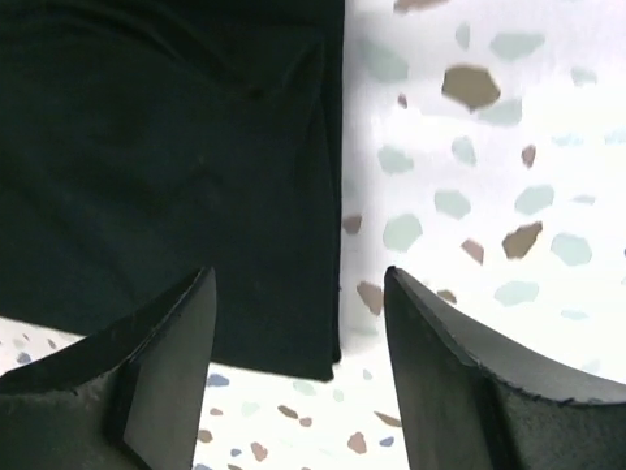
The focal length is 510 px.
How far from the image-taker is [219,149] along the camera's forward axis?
8.63 inches

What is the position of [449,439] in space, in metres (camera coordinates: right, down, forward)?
(0.023, 0.034, 0.087)

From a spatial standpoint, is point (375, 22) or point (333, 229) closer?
point (375, 22)

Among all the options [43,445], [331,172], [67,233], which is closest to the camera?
[43,445]

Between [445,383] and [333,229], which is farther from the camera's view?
[333,229]

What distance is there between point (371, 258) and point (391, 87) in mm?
81

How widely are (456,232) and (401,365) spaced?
109mm

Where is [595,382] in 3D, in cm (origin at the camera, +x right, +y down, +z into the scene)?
(3.9, 2.0, 7.1)

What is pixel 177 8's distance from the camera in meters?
0.184

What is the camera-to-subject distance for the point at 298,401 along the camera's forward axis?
1.017 ft

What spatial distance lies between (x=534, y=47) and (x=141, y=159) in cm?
16.8

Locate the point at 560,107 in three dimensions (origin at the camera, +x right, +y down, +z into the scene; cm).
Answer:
(9.0, -4.6, 18.5)

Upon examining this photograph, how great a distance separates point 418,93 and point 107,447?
0.164 metres

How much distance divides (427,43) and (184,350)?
138mm

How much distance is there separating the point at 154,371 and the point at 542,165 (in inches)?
6.58

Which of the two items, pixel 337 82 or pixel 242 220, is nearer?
pixel 337 82

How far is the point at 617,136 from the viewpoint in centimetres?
18.6

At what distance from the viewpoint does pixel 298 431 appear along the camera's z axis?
1.067 feet

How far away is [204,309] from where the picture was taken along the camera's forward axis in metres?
0.135

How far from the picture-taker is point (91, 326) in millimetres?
297

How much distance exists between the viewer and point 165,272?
10.34 inches

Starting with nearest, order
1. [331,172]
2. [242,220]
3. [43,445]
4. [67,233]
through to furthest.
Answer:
[43,445]
[331,172]
[242,220]
[67,233]

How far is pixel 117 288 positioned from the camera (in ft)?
0.913
